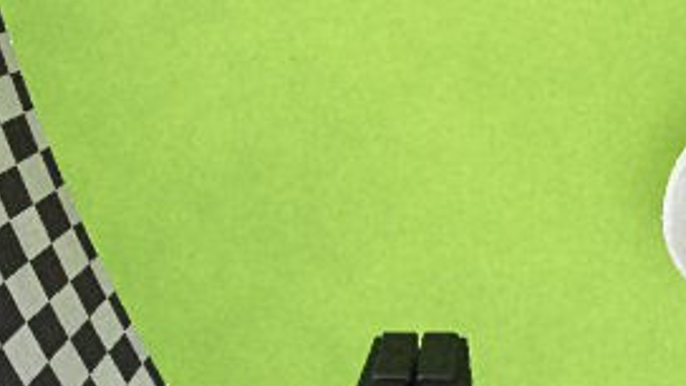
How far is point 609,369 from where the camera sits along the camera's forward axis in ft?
1.126

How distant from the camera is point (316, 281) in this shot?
1.156 feet

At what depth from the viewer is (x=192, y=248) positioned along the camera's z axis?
1.178 feet

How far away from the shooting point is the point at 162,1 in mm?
315

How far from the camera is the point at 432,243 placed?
334mm
